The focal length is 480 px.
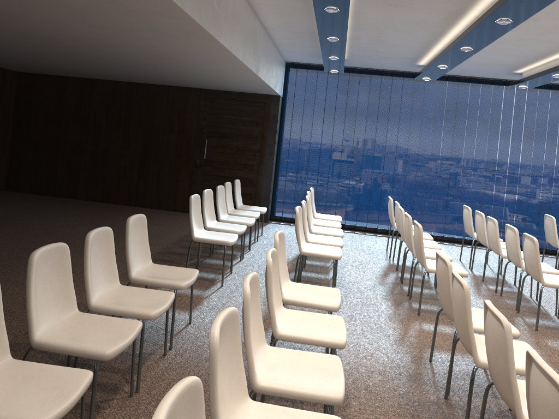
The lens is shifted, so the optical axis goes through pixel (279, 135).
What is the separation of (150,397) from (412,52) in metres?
5.99

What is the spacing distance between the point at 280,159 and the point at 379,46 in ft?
10.6

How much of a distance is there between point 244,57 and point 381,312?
315 cm

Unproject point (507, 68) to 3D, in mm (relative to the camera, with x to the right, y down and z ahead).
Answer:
(3740, -1101, 7833)

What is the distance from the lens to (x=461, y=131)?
900cm

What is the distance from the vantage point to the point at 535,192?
28.9 ft

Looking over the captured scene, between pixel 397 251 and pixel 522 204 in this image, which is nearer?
pixel 397 251

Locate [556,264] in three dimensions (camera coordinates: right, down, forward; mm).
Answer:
(4022, 1877, 6945)

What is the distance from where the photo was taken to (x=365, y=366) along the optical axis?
3560mm

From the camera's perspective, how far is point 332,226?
6800 mm

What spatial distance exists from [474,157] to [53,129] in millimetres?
8289

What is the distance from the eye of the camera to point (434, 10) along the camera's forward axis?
16.8ft

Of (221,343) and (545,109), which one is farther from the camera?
(545,109)

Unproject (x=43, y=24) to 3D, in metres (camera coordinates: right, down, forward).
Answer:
(-2.21, -1.04, 4.48)

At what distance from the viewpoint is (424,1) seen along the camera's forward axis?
4848 mm

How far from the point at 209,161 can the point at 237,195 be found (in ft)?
5.69

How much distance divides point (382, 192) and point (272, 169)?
2.15 meters

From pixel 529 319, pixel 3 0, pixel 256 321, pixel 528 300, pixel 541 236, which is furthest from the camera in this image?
pixel 541 236

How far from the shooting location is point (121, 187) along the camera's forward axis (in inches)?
375

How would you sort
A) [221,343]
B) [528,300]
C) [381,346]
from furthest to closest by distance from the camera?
[528,300], [381,346], [221,343]

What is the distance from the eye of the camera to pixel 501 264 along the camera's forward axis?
22.7ft

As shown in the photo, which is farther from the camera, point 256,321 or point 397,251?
point 397,251

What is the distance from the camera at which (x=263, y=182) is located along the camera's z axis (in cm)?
921
